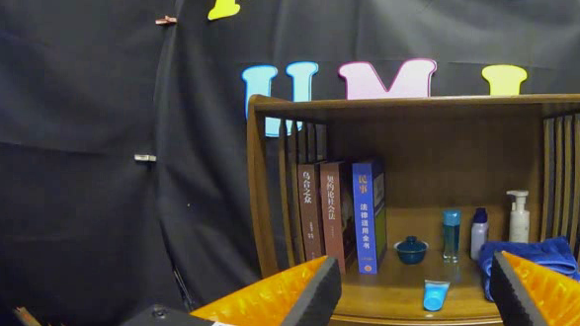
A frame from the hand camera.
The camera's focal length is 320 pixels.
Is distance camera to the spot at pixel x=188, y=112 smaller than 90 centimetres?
Nope
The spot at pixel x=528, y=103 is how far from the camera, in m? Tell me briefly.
The depth of the spot at pixel x=528, y=103 is 0.326 metres.
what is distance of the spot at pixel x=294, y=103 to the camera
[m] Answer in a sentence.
The distance from the camera to the spot at pixel x=294, y=103 is 0.467 metres.
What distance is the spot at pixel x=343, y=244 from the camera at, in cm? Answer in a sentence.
The distance from the camera to the spot at pixel x=343, y=244 is 64.6 centimetres.
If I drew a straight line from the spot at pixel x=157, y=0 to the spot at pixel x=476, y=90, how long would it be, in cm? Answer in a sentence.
The actual distance between the spot at pixel x=157, y=0 and the spot at pixel x=476, y=90 is close to 155.6 centimetres.
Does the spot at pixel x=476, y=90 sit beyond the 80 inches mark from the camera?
Nope
